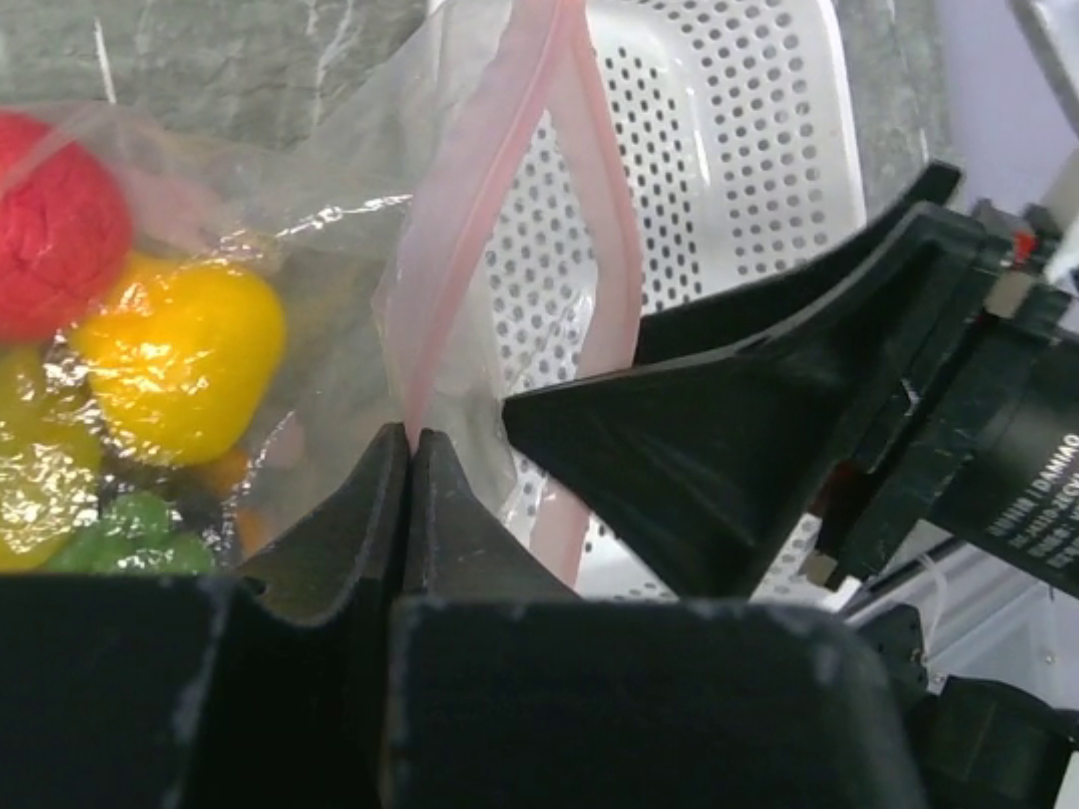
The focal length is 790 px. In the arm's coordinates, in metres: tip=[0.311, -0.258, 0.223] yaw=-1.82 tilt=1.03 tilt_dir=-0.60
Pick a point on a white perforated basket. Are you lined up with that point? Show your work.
White perforated basket: at (714, 21)
Spot straight below the gripper: (235, 420)
Error right in the picture ≈ 0.264 m
Error up in the picture ≈ 0.218 m
Picture right, in the arm's axes = (cos(yaw), sin(yaw)) = (cos(-1.82), sin(-1.82)) = (-0.247, -0.969)
Picture up, in the arm's axes = (-sin(yaw), cos(yaw)) = (0.969, -0.247)
Move = error right × picture right + error up × picture up = 0.264 × (-0.247, -0.969) + 0.218 × (0.969, -0.247) = (0.146, -0.310) m
Target = tip + move = (0.311, -0.258) + (0.146, -0.310) = (0.457, -0.568) m
Length of the move = √(0.146² + (-0.310)²) = 0.343 m
Lined up (within 0.02 m)? 0.343 ≥ 0.02, so no
